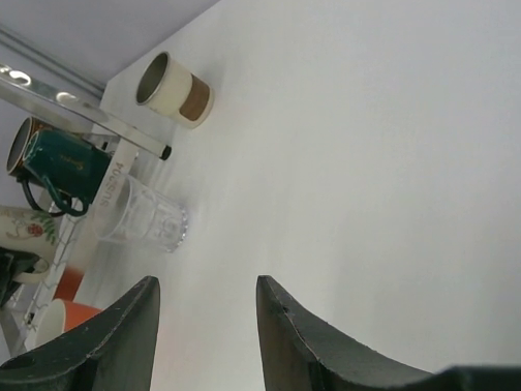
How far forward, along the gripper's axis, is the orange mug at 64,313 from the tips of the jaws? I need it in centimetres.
approx. 13.3 cm
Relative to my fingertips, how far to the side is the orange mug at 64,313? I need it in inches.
6.4 in to the left
